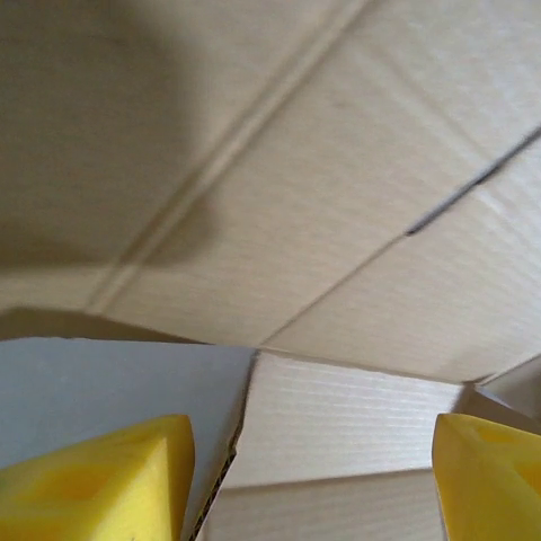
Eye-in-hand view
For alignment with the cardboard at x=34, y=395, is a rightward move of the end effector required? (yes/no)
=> no
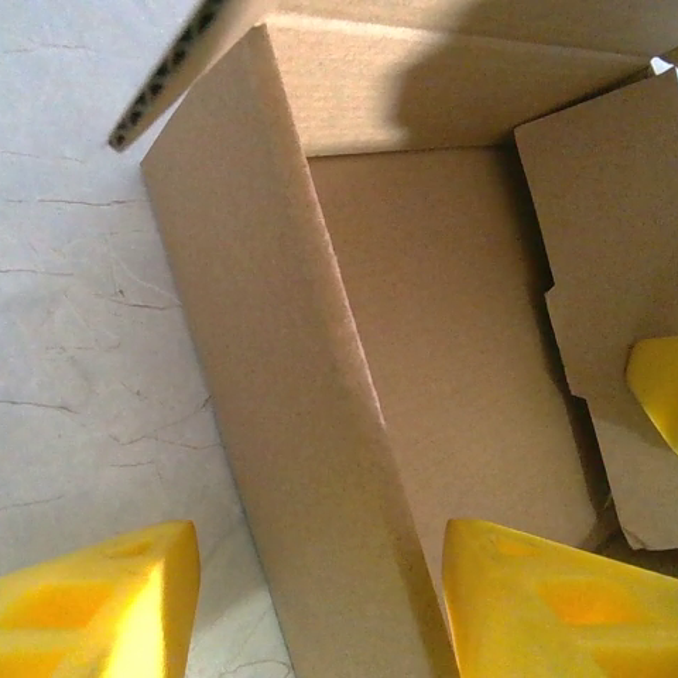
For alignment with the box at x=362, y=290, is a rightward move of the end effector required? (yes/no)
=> yes
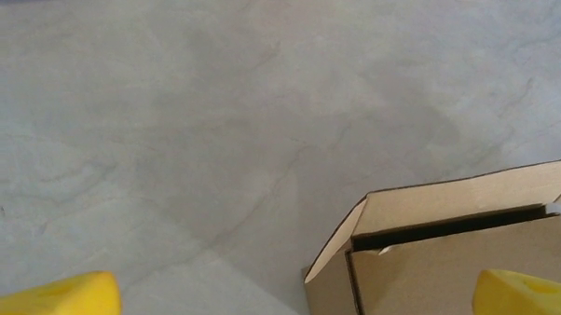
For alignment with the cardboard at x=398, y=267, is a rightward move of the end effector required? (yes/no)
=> yes
